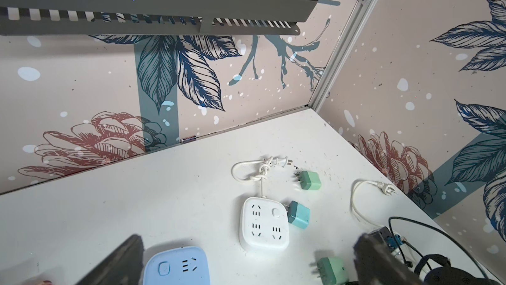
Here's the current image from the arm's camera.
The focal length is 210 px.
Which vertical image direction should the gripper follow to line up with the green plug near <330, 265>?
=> Down
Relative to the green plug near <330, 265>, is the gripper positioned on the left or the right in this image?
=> Left
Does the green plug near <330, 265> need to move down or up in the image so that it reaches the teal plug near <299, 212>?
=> Up
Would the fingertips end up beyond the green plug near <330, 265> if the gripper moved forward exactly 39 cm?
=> Yes
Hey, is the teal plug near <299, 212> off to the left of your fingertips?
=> No
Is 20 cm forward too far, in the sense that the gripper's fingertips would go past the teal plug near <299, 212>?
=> No
